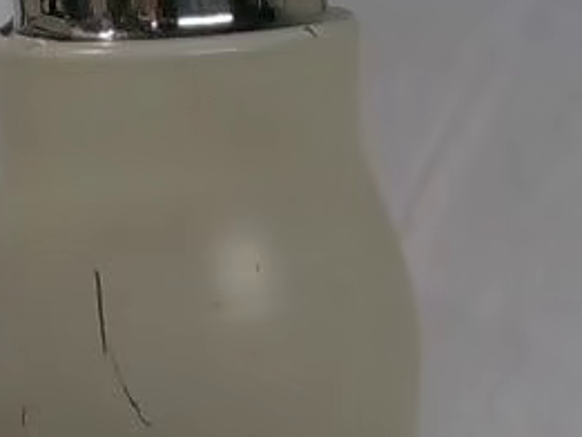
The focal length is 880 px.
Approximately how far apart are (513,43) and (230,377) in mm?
380

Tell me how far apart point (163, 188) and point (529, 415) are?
418 millimetres

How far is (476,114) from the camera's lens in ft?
1.53

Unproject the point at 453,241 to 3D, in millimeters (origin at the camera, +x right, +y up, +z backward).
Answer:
(84, -14, -479)

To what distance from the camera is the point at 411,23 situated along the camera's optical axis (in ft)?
1.53

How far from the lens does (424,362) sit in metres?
0.49

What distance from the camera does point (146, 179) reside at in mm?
108

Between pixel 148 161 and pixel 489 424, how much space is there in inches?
16.53

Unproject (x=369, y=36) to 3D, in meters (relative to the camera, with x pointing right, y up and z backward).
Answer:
(0.038, 0.091, -0.475)

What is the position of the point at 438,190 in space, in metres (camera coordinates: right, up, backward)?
(0.075, 0.013, -0.476)

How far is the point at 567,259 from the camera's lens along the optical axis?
0.47 meters

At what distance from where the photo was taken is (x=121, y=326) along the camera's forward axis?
0.357 ft

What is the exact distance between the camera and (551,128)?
46.0cm

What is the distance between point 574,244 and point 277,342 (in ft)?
1.25

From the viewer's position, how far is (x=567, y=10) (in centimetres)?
45.1

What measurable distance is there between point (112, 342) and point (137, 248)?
0.01 metres

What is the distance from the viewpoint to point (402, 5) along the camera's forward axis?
1.535 feet
